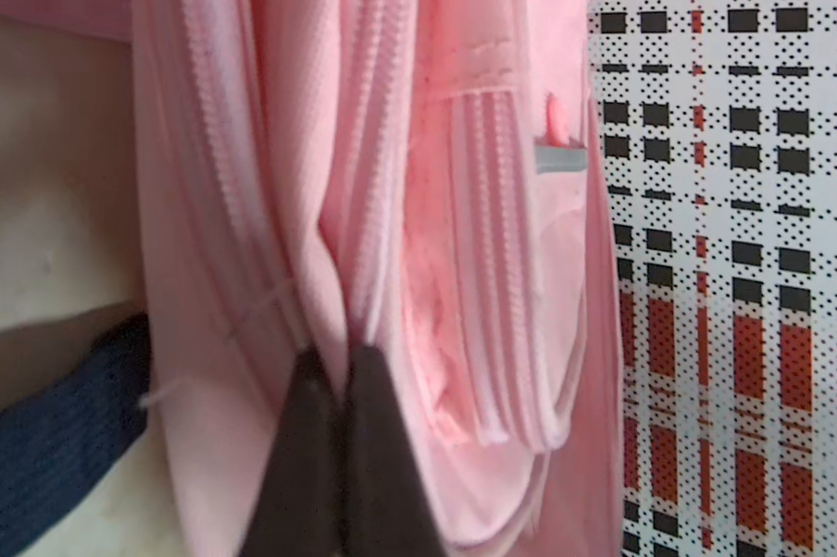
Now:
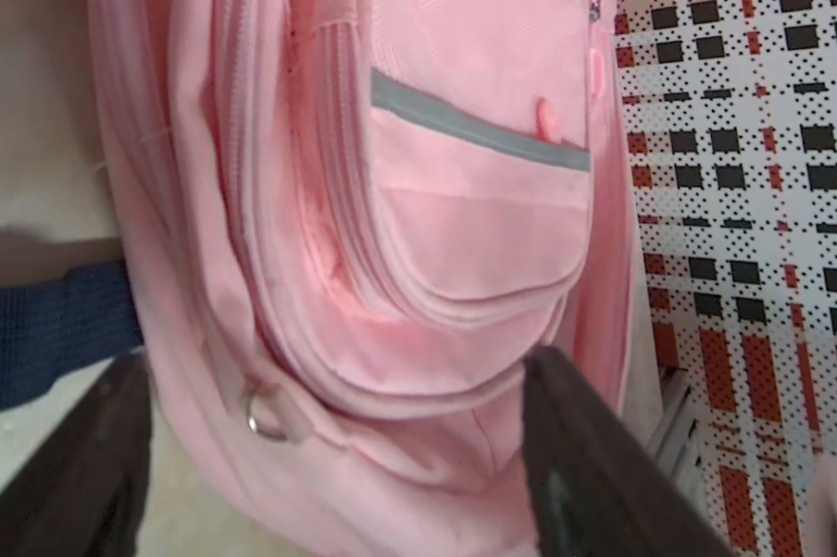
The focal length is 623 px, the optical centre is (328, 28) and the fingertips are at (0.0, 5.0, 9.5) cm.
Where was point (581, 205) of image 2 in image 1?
[579, 206]
